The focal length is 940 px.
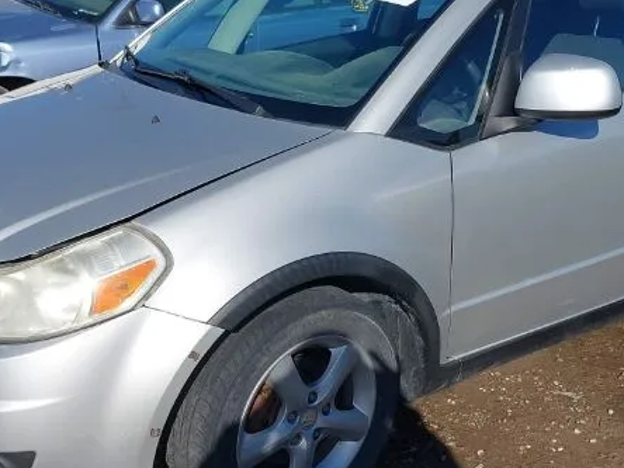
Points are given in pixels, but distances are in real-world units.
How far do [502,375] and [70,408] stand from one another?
6.52 feet

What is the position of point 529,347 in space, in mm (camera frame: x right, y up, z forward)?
(750, -393, 3246)

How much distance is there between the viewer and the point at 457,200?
111 inches

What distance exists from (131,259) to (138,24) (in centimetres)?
391

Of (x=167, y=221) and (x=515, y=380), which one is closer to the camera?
(x=167, y=221)

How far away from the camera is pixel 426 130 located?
9.23 ft

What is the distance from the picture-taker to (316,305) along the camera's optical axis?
8.53ft

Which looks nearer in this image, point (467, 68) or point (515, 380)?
point (467, 68)

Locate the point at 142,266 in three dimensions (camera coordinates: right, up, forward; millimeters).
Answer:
(-422, -80, 2375)

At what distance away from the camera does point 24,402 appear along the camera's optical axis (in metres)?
2.31

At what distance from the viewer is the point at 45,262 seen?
237 centimetres

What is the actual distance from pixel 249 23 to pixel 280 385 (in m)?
1.57

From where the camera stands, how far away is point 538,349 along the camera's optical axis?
130 inches

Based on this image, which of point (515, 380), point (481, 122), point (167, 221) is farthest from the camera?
point (515, 380)

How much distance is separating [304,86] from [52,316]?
3.74 feet

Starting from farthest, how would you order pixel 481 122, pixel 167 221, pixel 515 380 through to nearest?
1. pixel 515 380
2. pixel 481 122
3. pixel 167 221

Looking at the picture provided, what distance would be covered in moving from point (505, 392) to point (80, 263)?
75.6 inches

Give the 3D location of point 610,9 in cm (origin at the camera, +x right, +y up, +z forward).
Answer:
(106, 80, 332)

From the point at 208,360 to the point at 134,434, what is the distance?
261 millimetres

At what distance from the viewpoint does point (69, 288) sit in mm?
2356

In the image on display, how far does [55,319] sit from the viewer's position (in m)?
2.34

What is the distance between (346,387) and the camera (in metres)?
2.86

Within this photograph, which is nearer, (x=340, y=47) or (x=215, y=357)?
(x=215, y=357)
